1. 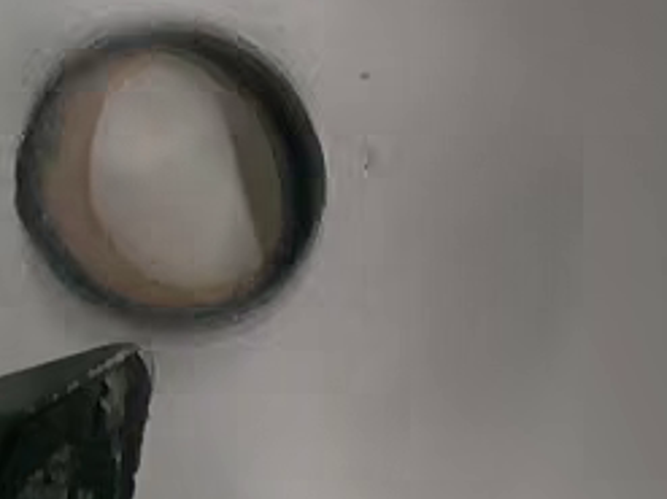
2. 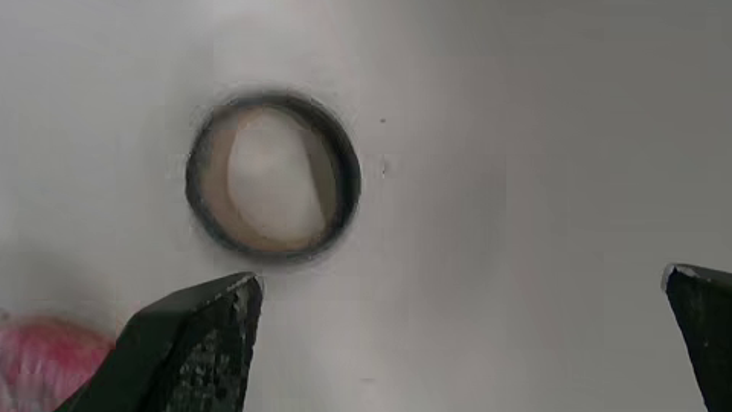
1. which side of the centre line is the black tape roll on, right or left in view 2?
left
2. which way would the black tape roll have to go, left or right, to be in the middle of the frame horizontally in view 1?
right
